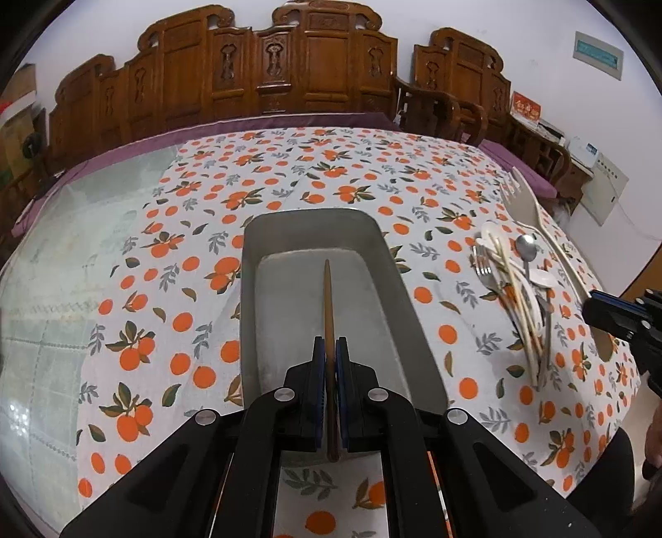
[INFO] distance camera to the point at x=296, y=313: 0.226 meters
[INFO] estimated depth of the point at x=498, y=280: 0.275 meters
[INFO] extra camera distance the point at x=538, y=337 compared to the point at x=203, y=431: 0.158 meters
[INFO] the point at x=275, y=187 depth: 0.358 meters
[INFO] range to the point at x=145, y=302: 0.217 meters
